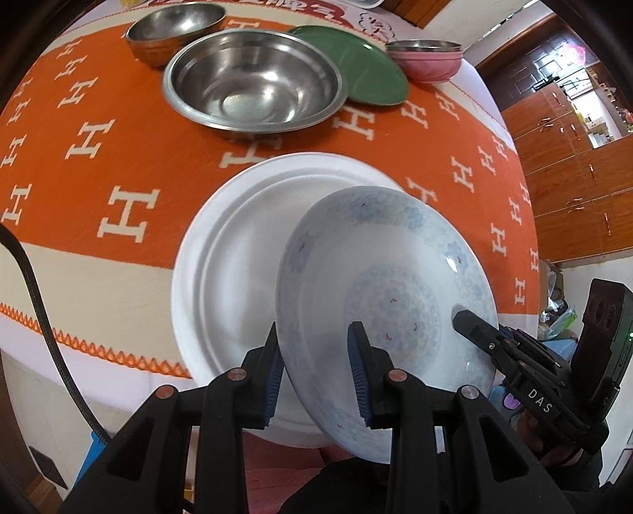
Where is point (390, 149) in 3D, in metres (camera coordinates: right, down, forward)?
(0.082, -0.129, 0.233)

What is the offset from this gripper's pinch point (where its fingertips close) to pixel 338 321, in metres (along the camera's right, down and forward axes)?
(0.014, -0.004, 0.009)

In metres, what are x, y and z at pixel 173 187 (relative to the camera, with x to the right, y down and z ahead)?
(-0.109, -0.062, 0.157)

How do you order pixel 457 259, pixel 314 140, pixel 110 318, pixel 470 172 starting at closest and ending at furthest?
pixel 110 318, pixel 457 259, pixel 314 140, pixel 470 172

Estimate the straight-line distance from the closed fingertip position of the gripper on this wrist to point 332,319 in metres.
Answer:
0.014

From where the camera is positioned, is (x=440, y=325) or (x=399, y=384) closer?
(x=399, y=384)

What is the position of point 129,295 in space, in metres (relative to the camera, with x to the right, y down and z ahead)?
(-0.133, 0.020, 0.138)

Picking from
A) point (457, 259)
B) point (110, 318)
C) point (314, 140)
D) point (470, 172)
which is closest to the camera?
point (110, 318)

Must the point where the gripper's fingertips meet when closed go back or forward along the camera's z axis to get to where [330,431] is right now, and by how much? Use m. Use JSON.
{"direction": "back", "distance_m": 0.037}

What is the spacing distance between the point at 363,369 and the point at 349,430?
0.047m

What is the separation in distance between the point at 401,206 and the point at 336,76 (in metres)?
0.131

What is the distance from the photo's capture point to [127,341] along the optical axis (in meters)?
0.132

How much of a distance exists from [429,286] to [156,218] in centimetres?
21.4

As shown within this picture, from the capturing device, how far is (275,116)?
19.0 cm

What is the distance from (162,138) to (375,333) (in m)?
0.227

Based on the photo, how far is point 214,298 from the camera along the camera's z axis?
147 millimetres

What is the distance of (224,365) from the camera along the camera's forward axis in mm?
142

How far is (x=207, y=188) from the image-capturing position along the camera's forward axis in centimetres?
16.6

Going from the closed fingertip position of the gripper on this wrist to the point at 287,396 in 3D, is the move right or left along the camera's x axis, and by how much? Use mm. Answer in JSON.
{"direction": "left", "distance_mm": 20}

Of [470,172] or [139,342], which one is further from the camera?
[470,172]

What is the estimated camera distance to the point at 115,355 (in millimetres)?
127

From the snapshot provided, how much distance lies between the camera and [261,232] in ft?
0.546

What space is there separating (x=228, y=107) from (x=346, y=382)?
0.238 metres

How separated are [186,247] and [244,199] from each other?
5.0cm

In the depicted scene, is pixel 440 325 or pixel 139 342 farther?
pixel 440 325

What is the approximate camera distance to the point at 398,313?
0.515 feet

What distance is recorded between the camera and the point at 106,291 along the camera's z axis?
0.131 metres
